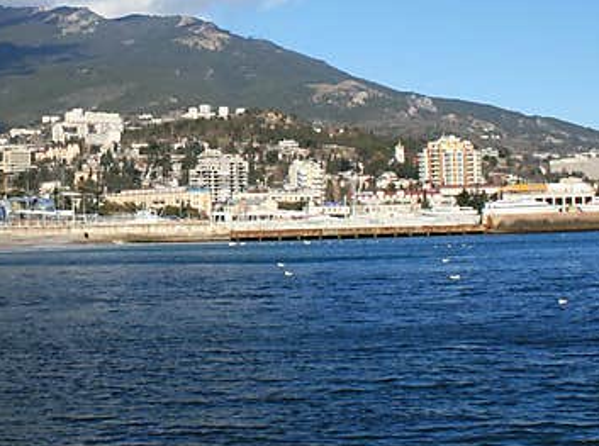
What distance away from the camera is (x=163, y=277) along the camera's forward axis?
6583 centimetres

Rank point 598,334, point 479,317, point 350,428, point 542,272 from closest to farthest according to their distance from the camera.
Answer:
point 350,428
point 598,334
point 479,317
point 542,272

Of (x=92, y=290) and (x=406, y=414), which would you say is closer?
(x=406, y=414)

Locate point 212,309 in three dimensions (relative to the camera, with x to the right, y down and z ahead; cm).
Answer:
(-280, 279, 3868)

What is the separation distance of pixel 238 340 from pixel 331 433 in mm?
12260

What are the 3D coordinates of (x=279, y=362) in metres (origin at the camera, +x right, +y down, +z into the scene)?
(-0.42, 2.67, 23.29)

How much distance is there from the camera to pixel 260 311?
37226 millimetres

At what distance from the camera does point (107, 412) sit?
1689 cm

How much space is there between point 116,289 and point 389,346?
28.3 metres

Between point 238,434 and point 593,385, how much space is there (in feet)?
24.4

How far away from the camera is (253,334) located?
28983 millimetres

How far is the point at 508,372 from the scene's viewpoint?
22129 millimetres

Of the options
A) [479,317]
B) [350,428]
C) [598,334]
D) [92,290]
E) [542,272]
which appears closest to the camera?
[350,428]

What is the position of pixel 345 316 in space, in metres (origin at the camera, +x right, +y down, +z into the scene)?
(1.26, 2.68, 35.11)

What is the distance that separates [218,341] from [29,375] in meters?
7.22

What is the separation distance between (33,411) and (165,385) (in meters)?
3.39

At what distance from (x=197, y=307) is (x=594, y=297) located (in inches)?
550

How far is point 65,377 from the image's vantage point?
20.8 m

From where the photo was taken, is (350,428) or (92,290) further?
(92,290)

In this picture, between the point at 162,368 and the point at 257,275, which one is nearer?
the point at 162,368

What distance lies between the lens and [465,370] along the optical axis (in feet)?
72.9

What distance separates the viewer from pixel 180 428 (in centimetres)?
1576

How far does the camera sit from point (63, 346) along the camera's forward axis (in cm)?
2619
